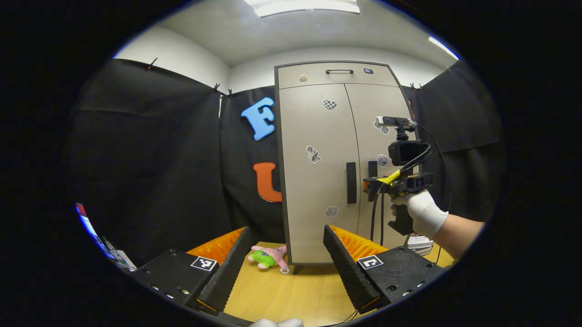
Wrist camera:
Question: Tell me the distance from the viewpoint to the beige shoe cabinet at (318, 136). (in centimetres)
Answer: Looking through the camera, the beige shoe cabinet at (318, 136) is about 49.9 centimetres away.

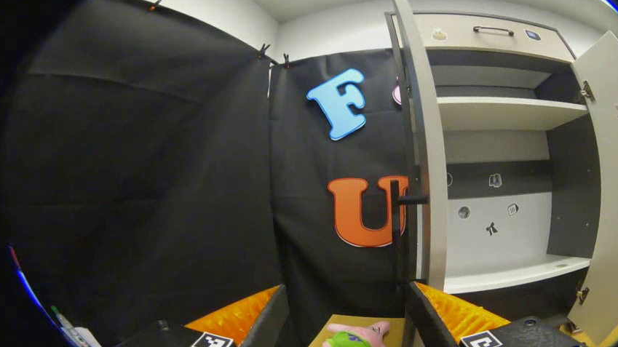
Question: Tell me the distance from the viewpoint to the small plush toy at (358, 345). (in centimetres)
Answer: Looking through the camera, the small plush toy at (358, 345) is about 47.1 centimetres away.

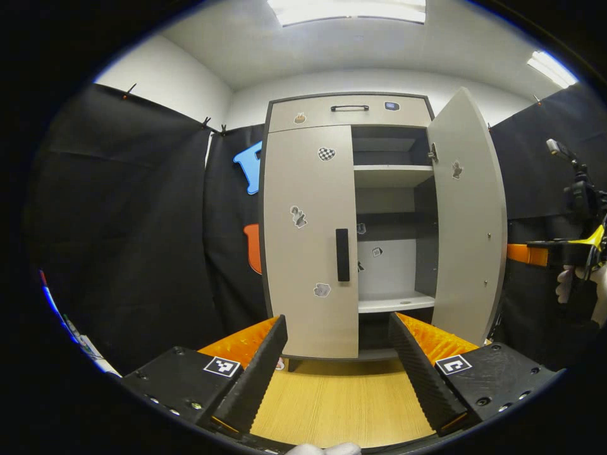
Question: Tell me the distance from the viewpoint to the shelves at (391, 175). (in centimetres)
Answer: Looking through the camera, the shelves at (391, 175) is about 55.0 centimetres away.

